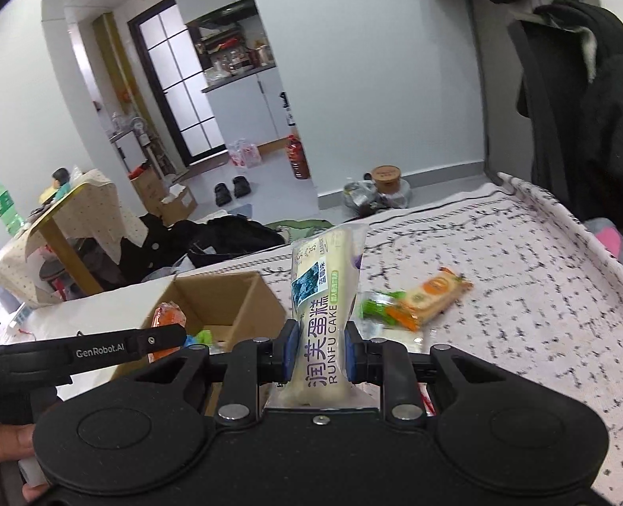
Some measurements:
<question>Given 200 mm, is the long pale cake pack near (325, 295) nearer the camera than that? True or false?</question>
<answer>true</answer>
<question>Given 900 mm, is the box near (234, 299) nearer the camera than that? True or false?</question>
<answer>true</answer>
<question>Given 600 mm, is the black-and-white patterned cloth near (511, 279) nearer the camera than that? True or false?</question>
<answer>true</answer>
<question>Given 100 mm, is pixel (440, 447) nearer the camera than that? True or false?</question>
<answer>true</answer>
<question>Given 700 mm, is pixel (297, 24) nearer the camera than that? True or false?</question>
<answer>false</answer>
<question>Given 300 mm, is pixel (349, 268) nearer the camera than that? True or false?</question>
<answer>true</answer>
